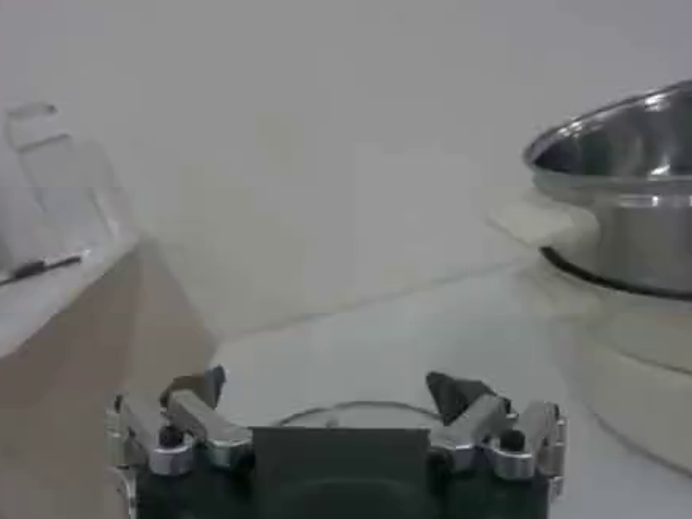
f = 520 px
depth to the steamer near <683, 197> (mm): 293
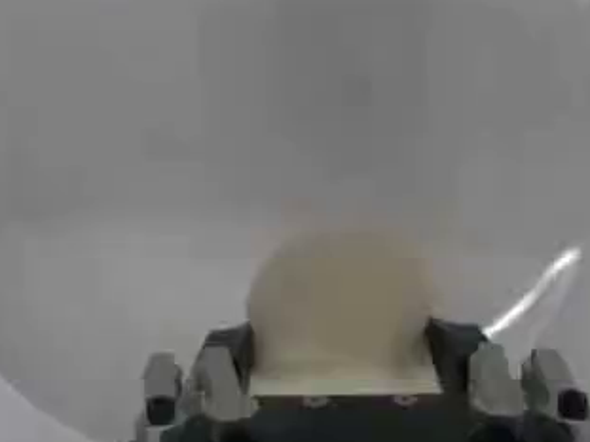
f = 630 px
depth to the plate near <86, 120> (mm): 272
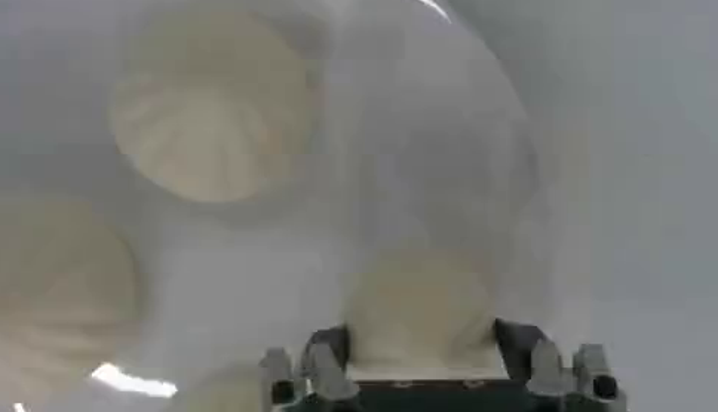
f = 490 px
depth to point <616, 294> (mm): 281
